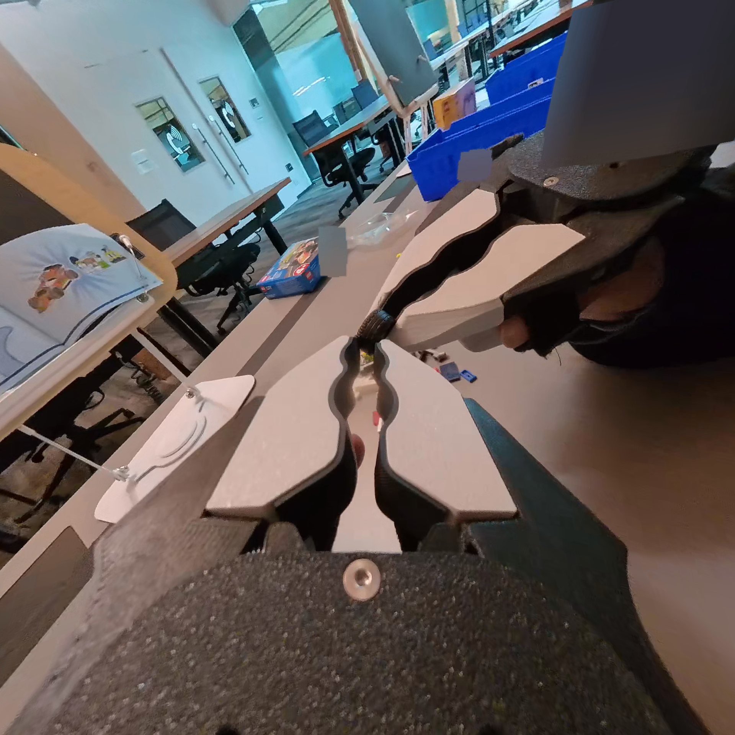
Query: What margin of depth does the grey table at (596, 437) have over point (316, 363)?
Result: I'd say 10.3 cm.
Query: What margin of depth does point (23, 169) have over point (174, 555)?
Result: I'd say 29.3 cm.
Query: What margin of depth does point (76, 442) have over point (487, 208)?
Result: I'd say 170.1 cm.
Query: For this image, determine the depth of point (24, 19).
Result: Around 307.9 cm.
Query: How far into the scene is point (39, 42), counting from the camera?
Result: 316.7 cm from the camera.
